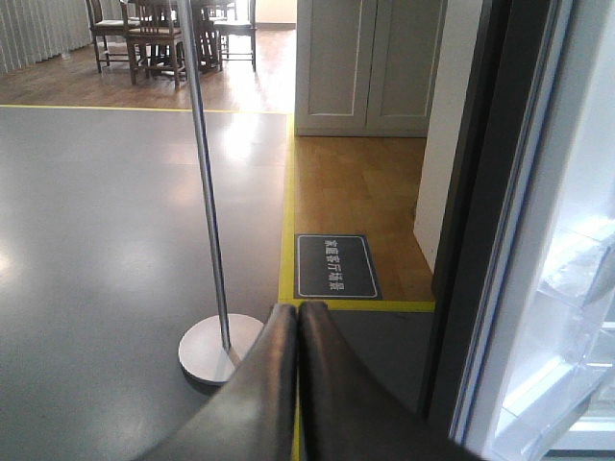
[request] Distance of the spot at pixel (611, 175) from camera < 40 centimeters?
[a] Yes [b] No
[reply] b
